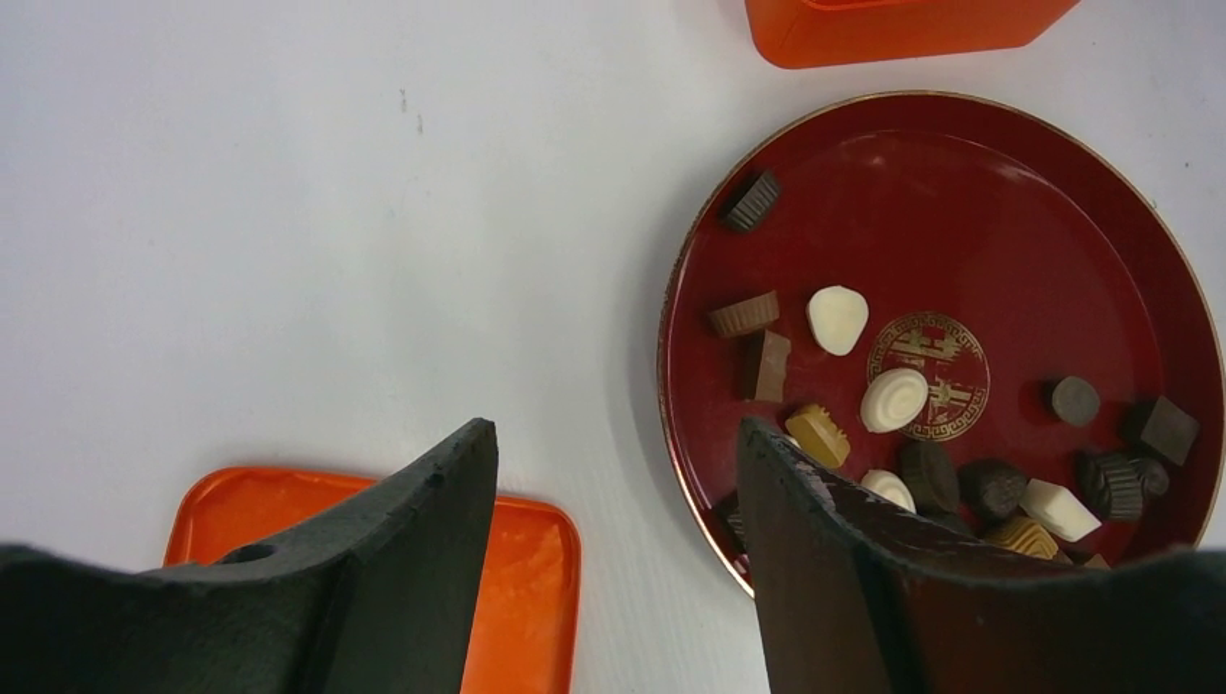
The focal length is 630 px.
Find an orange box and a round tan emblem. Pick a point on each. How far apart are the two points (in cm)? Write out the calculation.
Orange box: at (810, 32), depth ~ 32.5 cm
Round tan emblem: at (926, 343), depth ~ 33.5 cm
Offset across the image ~ 17.5 cm
Depth offset = 33.5 - 32.5 = 1.0 cm
Total distance = sqrt(offset across the image**2 + depth offset**2) = sqrt(17.5**2 + 1.0**2) = 17.5 cm
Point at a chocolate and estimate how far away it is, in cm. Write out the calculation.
Location: (926, 469)
Edges: (912, 442), (946, 511)
Size in pixels = sqrt((946 - 912)**2 + (511 - 442)**2) = 77 px
Real size ~ 3.6 cm
Depth = focal length * real size / size in pixels = 630 * 3.6 / 77 = 29.5 cm
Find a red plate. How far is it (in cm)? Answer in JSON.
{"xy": [952, 210], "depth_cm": 34.9}
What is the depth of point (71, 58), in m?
0.31
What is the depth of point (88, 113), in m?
0.31
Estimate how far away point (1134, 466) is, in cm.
32.3
